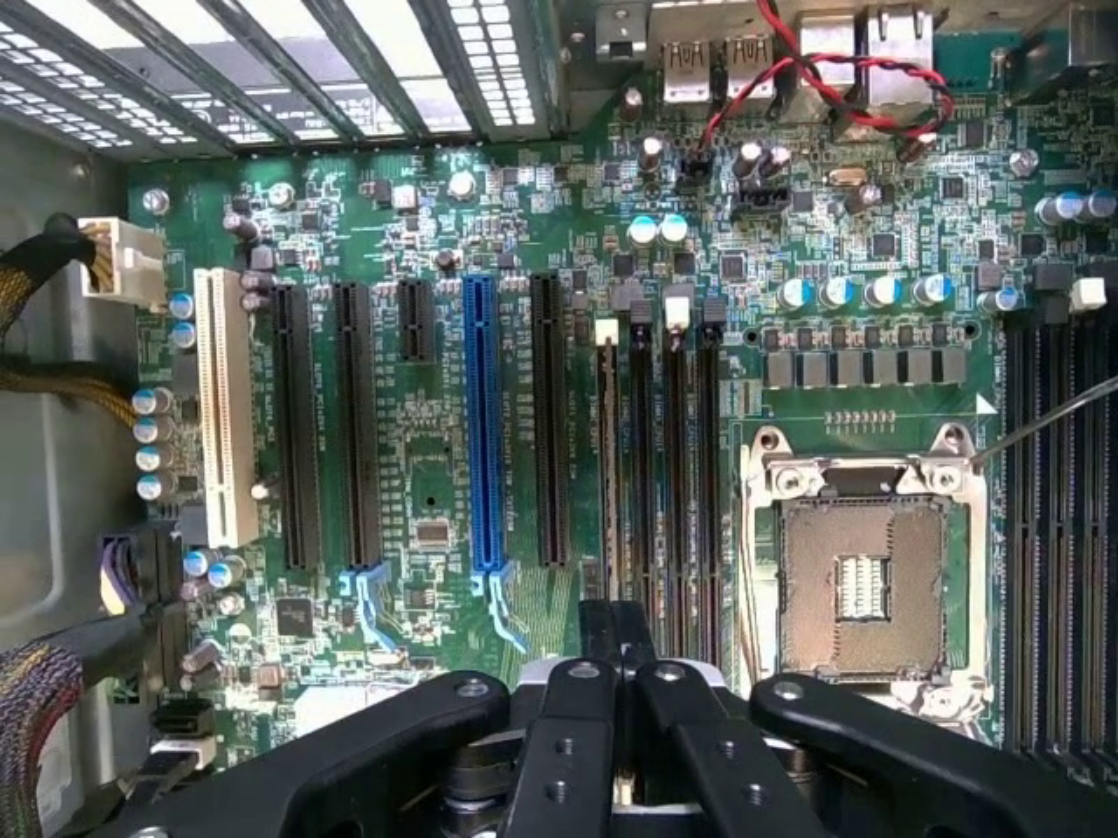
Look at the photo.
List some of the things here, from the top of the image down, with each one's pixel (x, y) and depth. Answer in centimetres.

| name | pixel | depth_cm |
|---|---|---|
| silver capacitor | [750, 154] | 19.9 |
| silver capacitor | [1050, 210] | 20.2 |
| silver capacitor | [245, 229] | 21.3 |
| white power connector | [138, 271] | 20.6 |
| black PCIe slot | [351, 301] | 20.9 |
| black PCIe slot | [713, 318] | 19.5 |
| white PCI slot | [222, 327] | 20.7 |
| blue PCIe slot | [481, 330] | 21.0 |
| black PCIe slot | [607, 355] | 19.9 |
| black RAM slot | [549, 357] | 20.9 |
| black PCIe slot | [675, 358] | 20.9 |
| green motherboard | [496, 390] | 21.5 |
| black PCIe slot | [294, 391] | 21.6 |
| silver capacitor | [156, 398] | 21.6 |
| silver capacitor | [147, 430] | 21.6 |
| silver capacitor | [152, 487] | 21.7 |
| black PCIe slot | [645, 580] | 21.6 |
| silver capacitor | [207, 653] | 22.5 |
| black PCIe slot | [1021, 693] | 21.1 |

